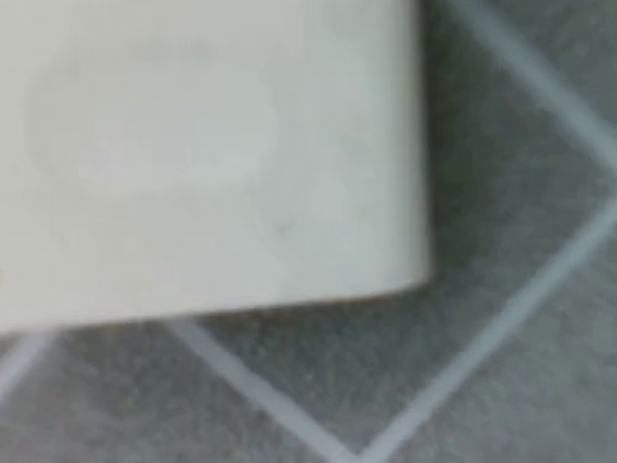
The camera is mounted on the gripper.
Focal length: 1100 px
Prompt: point (392,158) vs point (596,197), which is further away
Response: Point (596,197) is the farther one.

Prompt: Find the distance between point (396,333) and the camera.
Response: Approximately 12.7 centimeters.

Prompt: How far from the camera would you say point (227,193) is?
Response: It's about 9.4 centimeters away.

Prompt: Along the viewing direction, how far away is point (28,305)?
Response: It's roughly 9.8 centimeters from the lens.

Prompt: i need the depth for point (196,149)
Response: Somewhere near 9.3 centimeters.

